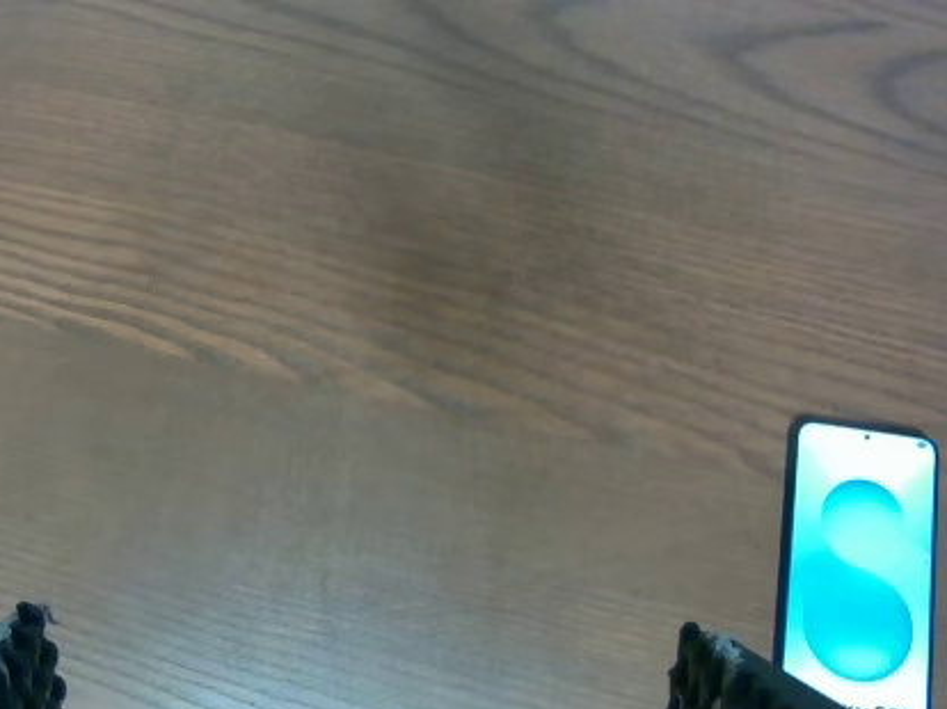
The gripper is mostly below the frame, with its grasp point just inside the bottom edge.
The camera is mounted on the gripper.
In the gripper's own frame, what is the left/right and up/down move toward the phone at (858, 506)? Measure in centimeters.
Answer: right 25.3, down 14.0
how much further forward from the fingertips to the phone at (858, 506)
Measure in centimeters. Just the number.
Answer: 25.1
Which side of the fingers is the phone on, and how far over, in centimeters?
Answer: right 25.3
